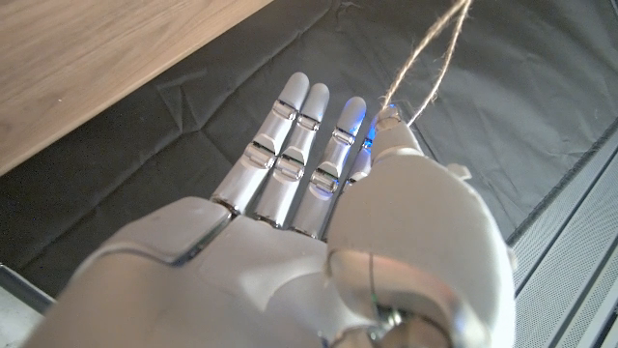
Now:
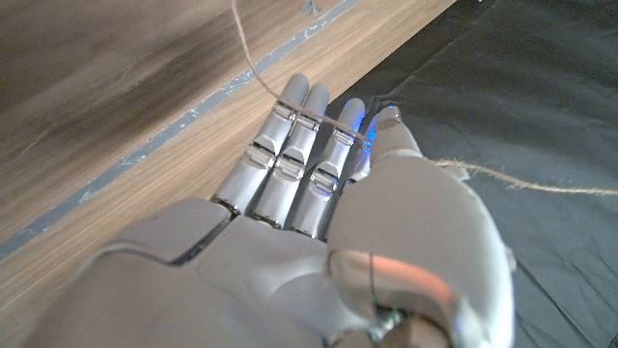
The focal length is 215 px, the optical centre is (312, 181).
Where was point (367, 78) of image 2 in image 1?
out of view
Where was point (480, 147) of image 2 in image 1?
[433, 68]
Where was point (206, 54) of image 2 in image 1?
out of view
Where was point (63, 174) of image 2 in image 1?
out of view
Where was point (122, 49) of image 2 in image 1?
out of view
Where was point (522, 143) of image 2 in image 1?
[471, 69]
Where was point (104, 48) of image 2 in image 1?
out of view
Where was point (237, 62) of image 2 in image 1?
out of view
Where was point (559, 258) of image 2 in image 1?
[481, 177]
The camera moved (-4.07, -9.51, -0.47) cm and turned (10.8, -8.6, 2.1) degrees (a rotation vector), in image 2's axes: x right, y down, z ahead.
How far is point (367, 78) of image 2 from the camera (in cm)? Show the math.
Same point in image 1: out of view, so can't triangulate
Depth ≈ 53.6 cm
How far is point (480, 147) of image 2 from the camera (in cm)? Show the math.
Same point in image 1: (433, 68)
Lens distortion: small, but non-square pixels can throw off triangulation
Depth ≈ 53.2 cm
